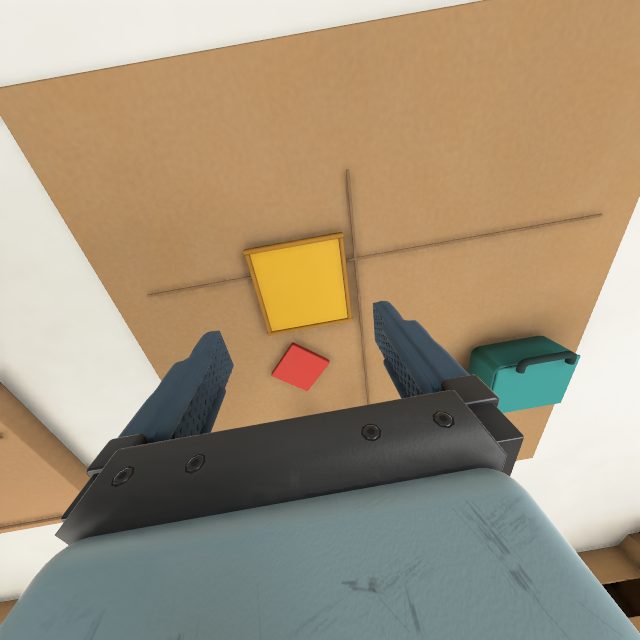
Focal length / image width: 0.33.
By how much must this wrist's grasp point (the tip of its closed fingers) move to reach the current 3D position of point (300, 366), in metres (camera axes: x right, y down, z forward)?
(-0.012, 0.048, 0.145)

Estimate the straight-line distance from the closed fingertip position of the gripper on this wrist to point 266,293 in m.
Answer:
0.12

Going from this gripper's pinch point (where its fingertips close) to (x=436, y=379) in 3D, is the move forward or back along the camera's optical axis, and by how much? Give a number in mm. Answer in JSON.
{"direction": "back", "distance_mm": 70}

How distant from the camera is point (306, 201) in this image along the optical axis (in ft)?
0.73

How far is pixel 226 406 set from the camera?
0.33 meters

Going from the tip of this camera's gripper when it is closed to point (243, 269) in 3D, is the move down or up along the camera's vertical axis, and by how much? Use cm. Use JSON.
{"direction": "up", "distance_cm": 6.2}

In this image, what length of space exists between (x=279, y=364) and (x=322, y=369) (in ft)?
0.18

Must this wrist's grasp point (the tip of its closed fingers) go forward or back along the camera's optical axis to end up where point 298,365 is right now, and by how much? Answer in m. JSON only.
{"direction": "forward", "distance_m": 0.144}

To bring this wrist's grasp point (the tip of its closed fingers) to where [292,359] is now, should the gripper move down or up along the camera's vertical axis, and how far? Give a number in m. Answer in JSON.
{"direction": "down", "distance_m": 0.039}

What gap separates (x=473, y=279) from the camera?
27.2cm

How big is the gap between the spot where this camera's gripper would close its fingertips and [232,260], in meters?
0.14

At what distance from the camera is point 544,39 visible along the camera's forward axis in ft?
0.61

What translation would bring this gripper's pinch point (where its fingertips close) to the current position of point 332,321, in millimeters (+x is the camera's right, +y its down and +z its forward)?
(27, -8, 119)

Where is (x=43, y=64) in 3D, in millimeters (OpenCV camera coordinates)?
(-201, -186, 173)

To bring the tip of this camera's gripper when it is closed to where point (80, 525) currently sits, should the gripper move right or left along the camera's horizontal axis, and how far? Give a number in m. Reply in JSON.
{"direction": "left", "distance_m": 0.037}

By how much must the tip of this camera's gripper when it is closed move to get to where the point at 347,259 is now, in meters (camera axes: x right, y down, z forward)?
(0.041, -0.073, 0.094)

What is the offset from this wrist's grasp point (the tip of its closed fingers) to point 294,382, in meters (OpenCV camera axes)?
(-0.020, 0.071, 0.156)

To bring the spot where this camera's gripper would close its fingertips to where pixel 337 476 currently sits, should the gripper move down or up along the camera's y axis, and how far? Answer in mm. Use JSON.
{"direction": "down", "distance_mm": 23}

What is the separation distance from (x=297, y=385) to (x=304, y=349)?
0.182 feet

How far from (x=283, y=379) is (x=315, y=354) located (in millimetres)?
54
